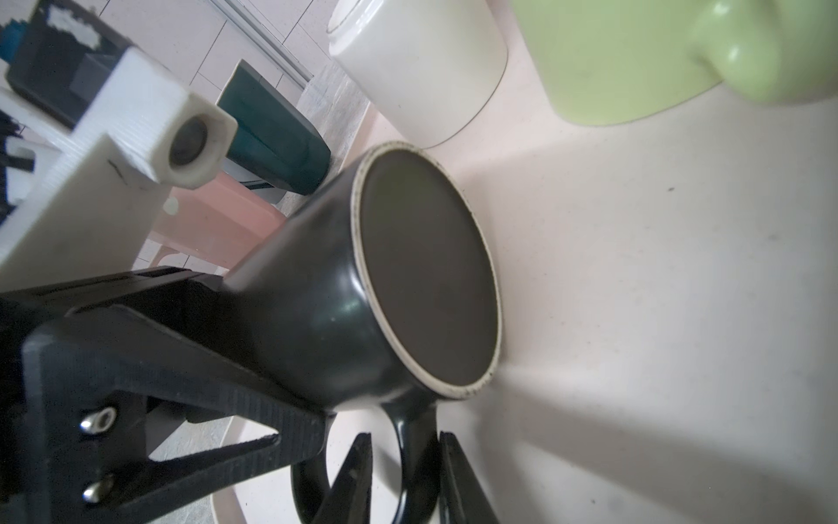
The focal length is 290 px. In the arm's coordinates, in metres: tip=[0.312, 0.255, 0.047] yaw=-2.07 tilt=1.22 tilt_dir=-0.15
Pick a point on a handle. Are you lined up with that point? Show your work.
Handle: at (740, 28)
Going straight down, the gripper lands at: (399, 450)
Error right in the image ≈ 0.123 m
Error up in the image ≈ 0.088 m
Image right, in the arm's axes = (cos(yaw), sin(yaw)) = (cos(-2.07), sin(-2.07)) = (-0.479, -0.878)
Image up, in the arm's axes = (-sin(yaw), cos(yaw)) = (0.878, -0.479)
Move = error right × image right + error up × image up = 0.123 × (-0.479, -0.878) + 0.088 × (0.878, -0.479) = (0.018, -0.150) m
New position = tip + move = (0.312, 0.255) + (0.018, -0.150) = (0.330, 0.105) m
Distance to move = √(0.018² + (-0.150)²) = 0.151 m
Lined up (within 0.02 m)? 0.151 ≥ 0.02, so no
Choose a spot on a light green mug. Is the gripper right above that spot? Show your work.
Light green mug: at (626, 57)
Going straight down, the gripper lands at: (399, 450)
Error right in the image ≈ 0.101 m
Error up in the image ≈ 0.098 m
Image right, in the arm's axes = (cos(yaw), sin(yaw)) = (cos(-2.07), sin(-2.07)) = (-0.479, -0.878)
Image up, in the arm's axes = (-sin(yaw), cos(yaw)) = (0.878, -0.479)
Move = error right × image right + error up × image up = 0.101 × (-0.479, -0.878) + 0.098 × (0.878, -0.479) = (0.038, -0.136) m
New position = tip + move = (0.312, 0.255) + (0.038, -0.136) = (0.350, 0.119) m
Distance to move = √(0.038² + (-0.136)²) = 0.141 m
Lined up (within 0.02 m)? 0.141 ≥ 0.02, so no
